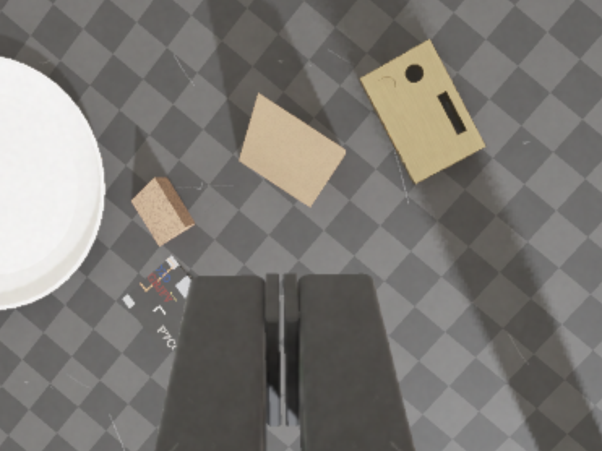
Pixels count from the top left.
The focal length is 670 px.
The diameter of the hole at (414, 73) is 1.4cm.
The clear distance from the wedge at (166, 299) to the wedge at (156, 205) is 1.2cm.
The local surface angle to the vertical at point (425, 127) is 90°.
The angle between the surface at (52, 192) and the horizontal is 0°.
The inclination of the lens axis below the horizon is 84°.
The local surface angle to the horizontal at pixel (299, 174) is 61°.
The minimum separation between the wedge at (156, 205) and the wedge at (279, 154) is 5.7cm.
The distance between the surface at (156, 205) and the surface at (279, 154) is 10.8cm.
